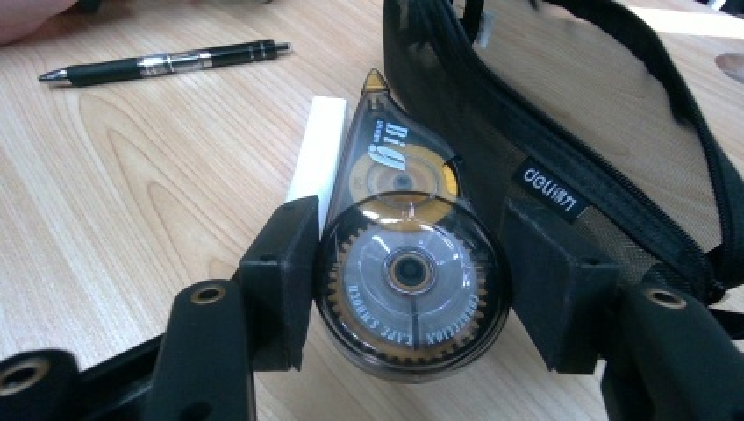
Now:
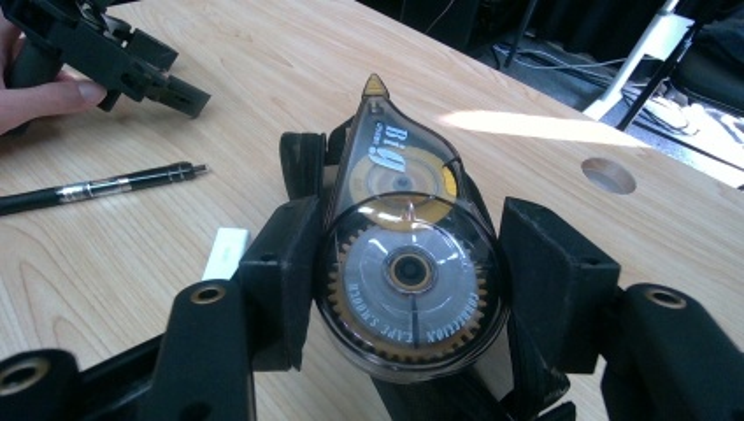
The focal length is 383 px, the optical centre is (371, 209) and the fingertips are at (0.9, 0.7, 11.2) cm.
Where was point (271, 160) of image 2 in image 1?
[356, 44]
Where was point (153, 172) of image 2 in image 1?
[234, 48]
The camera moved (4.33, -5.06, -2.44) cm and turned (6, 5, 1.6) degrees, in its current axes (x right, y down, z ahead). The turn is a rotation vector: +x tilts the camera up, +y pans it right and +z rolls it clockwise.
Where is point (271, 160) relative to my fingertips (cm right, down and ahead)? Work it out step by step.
In image 1: (356, 44)
Lens distortion: small
With the camera's turn undone = (356, 44) rotated by (-6, -5, -1.6) degrees = (320, 90)
Parallax in y = 90 - 160 = -70 px
Pixels from centre = 90 - 209 = -119 px
Depth = (focal length * move down - pixels from centre * move ahead) / parallax = (383 * (-5.06) - (-119) * (-2.44)) / (-70) = (-1937.98 - 290.36) / (-70) = -2228.34 / (-70) = 31.8 cm
Right of the camera = (x - centre x) * depth / focal length = (271 - 371) * 31.8 / 383 = -8.3 cm
Down from the camera = (y - centre y) * depth / focal length = (160 - 209) * 31.8 / 383 = -4.1 cm
Offset = (right, down, depth) - fingertips = (-8.3, -4.1, 31.8) - (0.9, 0.7, 11.2) = (-9.2, -4.8, 20.6) cm
Would closing now pinch that exact spot? no
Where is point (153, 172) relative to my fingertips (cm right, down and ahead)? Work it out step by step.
In image 1: (234, 48)
Lens distortion: small
With the camera's turn undone = (234, 48) rotated by (-6, -5, -1.6) degrees = (197, 93)
Parallax in y = 93 - 172 = -79 px
Pixels from centre = 93 - 209 = -116 px
Depth = (focal length * move down - pixels from centre * move ahead) / parallax = (383 * (-5.06) - (-116) * (-2.44)) / (-79) = (-1937.98 - 283.04) / (-79) = -2221.02 / (-79) = 28.1 cm
Right of the camera = (x - centre x) * depth / focal length = (153 - 371) * 28.1 / 383 = -16.0 cm
Down from the camera = (y - centre y) * depth / focal length = (172 - 209) * 28.1 / 383 = -2.7 cm
Offset = (right, down, depth) - fingertips = (-16.0, -2.7, 28.1) - (0.9, 0.7, 11.2) = (-16.9, -3.4, 16.9) cm
Would closing now pinch that exact spot? no
